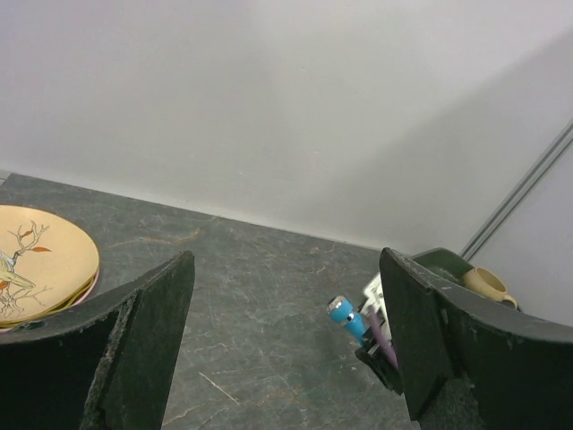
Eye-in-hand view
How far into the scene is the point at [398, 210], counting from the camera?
907 mm.

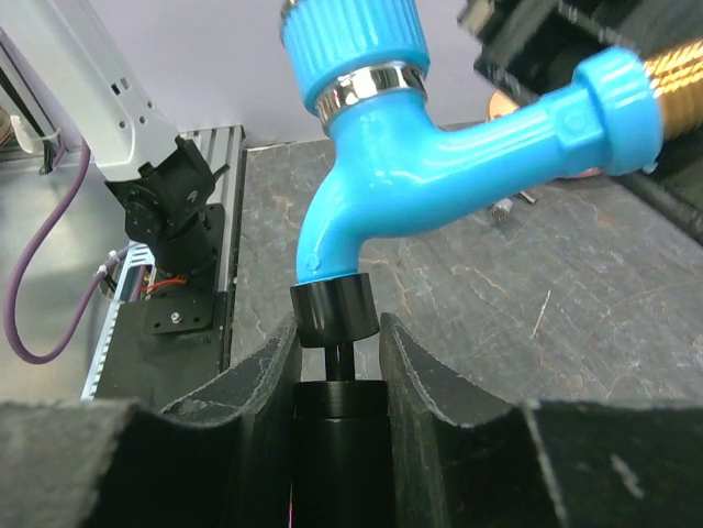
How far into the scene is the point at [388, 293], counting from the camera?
458 mm.

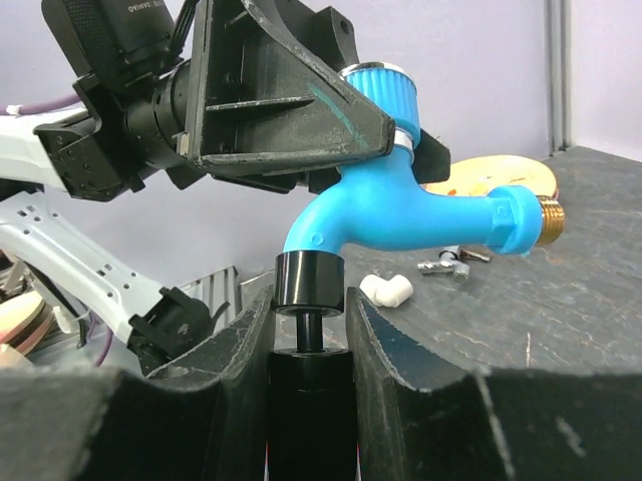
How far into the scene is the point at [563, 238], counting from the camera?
543 mm.

